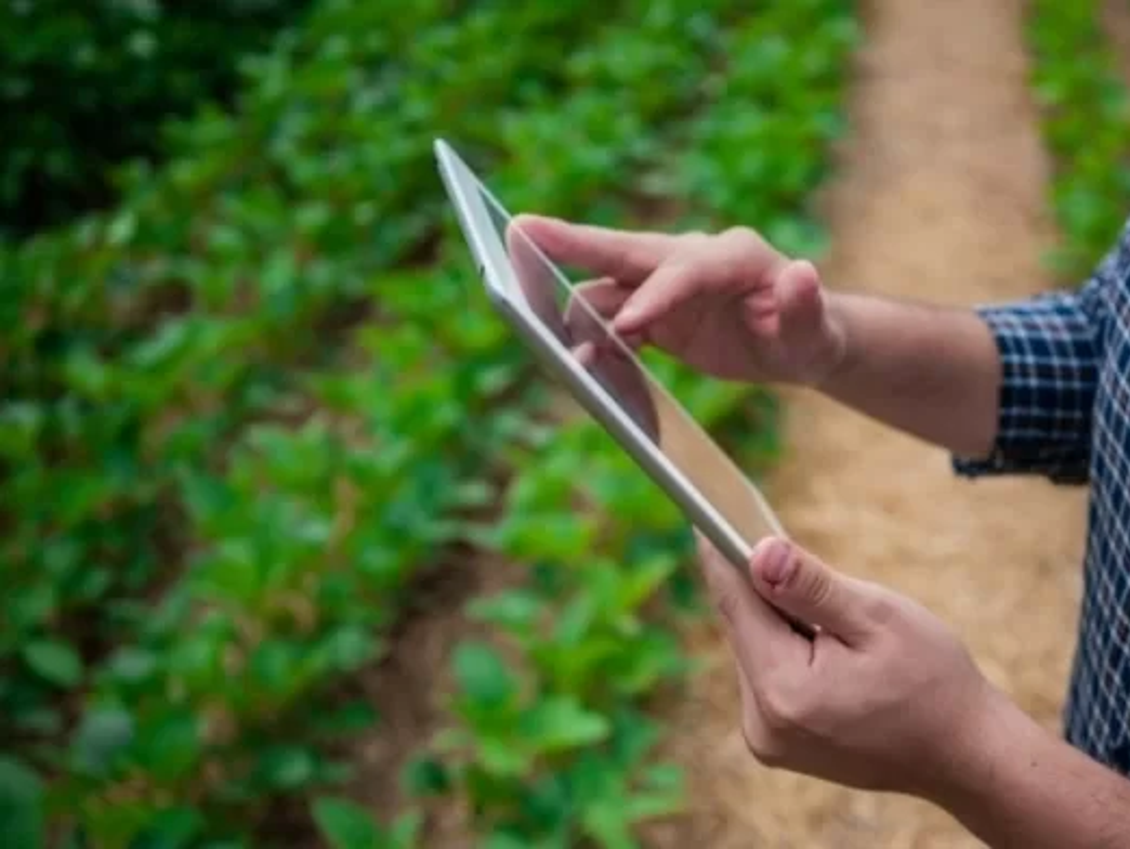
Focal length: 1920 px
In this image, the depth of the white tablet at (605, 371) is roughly 803 mm.
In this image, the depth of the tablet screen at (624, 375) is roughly 831 mm.
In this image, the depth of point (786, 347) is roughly 881 mm.
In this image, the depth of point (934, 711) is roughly 749 mm.
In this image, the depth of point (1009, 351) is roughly 928 mm.
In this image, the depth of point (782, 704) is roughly 741 mm.
